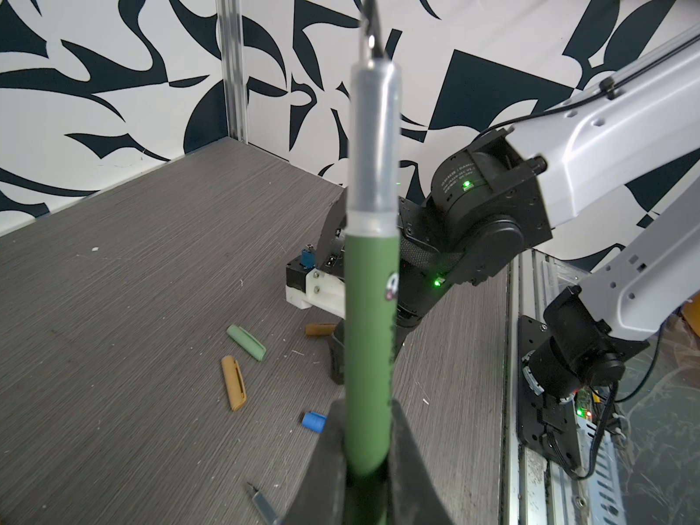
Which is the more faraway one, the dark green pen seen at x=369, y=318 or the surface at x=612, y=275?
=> The surface at x=612, y=275
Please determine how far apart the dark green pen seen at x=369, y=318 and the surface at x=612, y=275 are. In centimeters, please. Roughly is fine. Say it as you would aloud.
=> Thirty-six centimetres
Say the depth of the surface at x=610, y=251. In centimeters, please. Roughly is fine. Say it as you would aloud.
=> Fifty-seven centimetres
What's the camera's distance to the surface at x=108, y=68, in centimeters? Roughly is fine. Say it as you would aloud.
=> Forty-nine centimetres
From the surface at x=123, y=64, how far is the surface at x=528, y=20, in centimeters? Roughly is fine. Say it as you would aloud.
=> Sixty-seven centimetres
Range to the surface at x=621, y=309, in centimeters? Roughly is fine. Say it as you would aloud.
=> Twenty-eight centimetres
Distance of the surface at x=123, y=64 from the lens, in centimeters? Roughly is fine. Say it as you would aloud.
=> Fifty-one centimetres
